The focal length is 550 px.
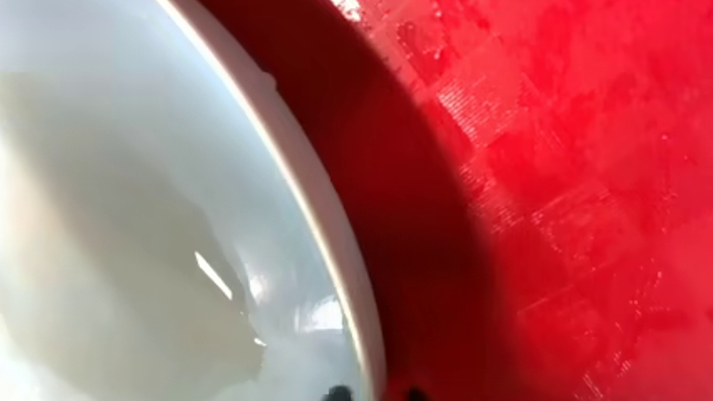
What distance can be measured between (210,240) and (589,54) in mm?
77

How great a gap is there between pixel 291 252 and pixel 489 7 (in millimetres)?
54

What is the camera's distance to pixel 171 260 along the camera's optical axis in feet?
0.385

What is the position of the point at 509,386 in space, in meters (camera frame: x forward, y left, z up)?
(0.094, -0.027, -0.033)

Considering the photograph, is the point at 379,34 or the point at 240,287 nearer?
the point at 379,34

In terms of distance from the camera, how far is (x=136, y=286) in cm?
12.6

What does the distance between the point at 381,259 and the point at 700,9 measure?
0.060m

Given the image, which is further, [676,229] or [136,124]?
[136,124]

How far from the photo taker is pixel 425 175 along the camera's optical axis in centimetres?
8.8

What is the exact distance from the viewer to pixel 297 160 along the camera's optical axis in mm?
92

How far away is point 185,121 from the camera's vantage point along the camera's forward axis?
102mm

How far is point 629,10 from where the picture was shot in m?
0.068

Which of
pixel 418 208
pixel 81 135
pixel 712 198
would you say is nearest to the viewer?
pixel 712 198

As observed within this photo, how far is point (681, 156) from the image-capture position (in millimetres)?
71

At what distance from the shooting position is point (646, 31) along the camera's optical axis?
68mm

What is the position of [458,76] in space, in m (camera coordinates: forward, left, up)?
(0.081, -0.015, 0.018)

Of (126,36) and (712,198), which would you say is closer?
(712,198)

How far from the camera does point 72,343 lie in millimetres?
144

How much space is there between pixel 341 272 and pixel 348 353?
0.064 ft

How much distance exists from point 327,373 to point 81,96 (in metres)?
0.075

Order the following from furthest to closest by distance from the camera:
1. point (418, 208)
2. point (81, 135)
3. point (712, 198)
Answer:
point (81, 135) > point (418, 208) > point (712, 198)

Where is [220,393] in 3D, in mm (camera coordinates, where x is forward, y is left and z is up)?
(123, 31, -44)

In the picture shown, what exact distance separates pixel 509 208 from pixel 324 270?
3.5cm
